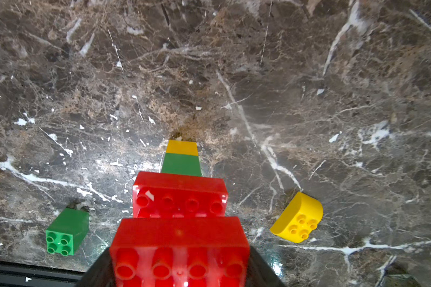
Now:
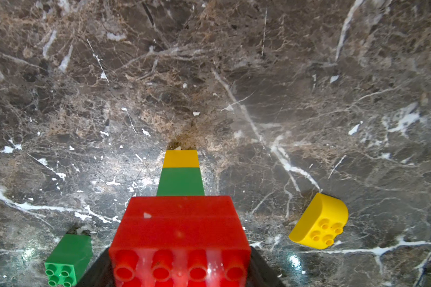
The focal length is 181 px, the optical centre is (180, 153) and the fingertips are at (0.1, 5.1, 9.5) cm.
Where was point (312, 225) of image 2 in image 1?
[291, 219]
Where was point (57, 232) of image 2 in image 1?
[57, 206]
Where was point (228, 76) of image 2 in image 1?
[229, 78]
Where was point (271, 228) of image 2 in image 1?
[255, 220]
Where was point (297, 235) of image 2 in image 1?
[277, 228]
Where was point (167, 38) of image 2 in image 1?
[180, 38]
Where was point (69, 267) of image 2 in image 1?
[68, 236]
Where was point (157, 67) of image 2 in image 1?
[168, 63]
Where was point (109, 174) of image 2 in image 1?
[113, 155]
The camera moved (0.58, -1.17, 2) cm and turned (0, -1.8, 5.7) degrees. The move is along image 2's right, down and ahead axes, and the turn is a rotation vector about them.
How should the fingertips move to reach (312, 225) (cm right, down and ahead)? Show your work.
Same point in image 1: (291, 219)
Lens distortion: small
Corrected for the turn = (291, 219) rotated by (0, 1.8, -5.7) degrees = (305, 208)
Shift in y = 208 - 225 = -17 px
Pixels from centre = 208 - 153 = 55 px
Depth = (focal length · move down - pixels from centre · move ahead) / shift = (181 · (-1.17) - 55 · 2) / (-17) = (-211.77 - 110) / (-17) = -321.77 / (-17) = 18.9 cm
Right of the camera ≈ 13.8 cm
Down from the camera ≈ 7.0 cm
Offset = (right, down, depth) - fingertips = (13.8, 7.0, 18.9) - (0.1, 5.1, 9.5) = (13.7, 1.9, 9.4) cm
Between the fingers? no
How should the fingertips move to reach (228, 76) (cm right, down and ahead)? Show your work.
Same point in image 1: (229, 78)
Lens distortion: small
Corrected for the turn = (229, 78) rotated by (0, 1.8, -5.7) degrees = (227, 73)
Shift in y = 73 - 76 = -3 px, too small to triangulate
Depth ≈ 16.2 cm
Right of the camera ≈ 4.2 cm
Down from the camera ≈ -6.4 cm
Offset = (right, down, depth) - fingertips = (4.2, -6.4, 16.2) - (0.1, 5.1, 9.5) = (4.1, -11.5, 6.7) cm
Between the fingers? no
